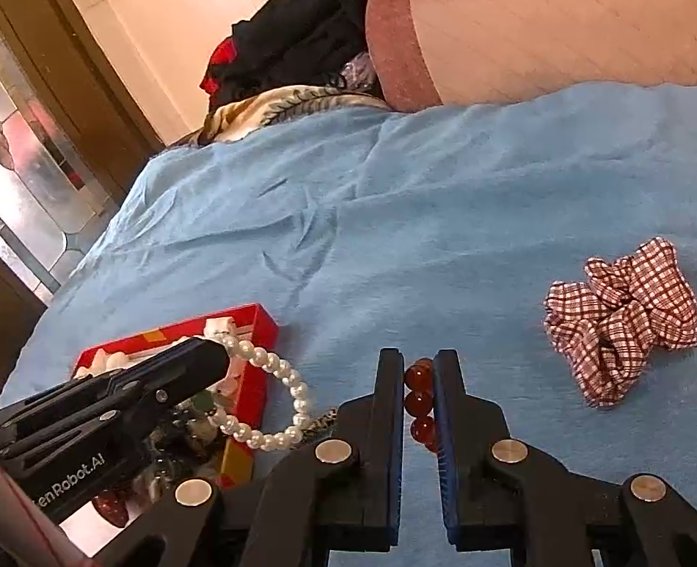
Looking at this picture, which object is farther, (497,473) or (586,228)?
(586,228)

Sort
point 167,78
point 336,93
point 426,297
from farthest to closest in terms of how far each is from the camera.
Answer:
point 167,78 → point 336,93 → point 426,297

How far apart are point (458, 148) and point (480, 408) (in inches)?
15.20

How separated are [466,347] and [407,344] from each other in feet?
0.136

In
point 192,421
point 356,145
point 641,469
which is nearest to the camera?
point 641,469

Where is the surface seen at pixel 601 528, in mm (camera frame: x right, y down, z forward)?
(41, 44, 60)

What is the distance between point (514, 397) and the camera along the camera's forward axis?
241 mm

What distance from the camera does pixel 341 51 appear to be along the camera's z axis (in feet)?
2.116

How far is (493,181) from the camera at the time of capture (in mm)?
356

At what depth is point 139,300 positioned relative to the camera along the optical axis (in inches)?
20.94

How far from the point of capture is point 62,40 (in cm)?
92.5

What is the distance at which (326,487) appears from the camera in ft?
0.244

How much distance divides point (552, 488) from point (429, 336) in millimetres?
227

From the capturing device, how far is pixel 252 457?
0.293 m

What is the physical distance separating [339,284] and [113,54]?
1.158 metres

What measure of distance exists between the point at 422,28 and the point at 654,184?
14.19 inches

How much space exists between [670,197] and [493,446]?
0.943ft

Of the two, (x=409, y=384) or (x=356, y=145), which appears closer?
(x=409, y=384)

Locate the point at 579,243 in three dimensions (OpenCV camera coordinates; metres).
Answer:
(0.158, -0.026, 0.278)

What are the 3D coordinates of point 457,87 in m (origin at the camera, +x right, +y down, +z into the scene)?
(0.133, -0.246, 0.514)

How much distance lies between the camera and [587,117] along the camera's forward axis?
1.220 feet

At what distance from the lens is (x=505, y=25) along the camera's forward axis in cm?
43.6

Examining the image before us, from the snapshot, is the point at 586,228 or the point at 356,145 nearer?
the point at 586,228
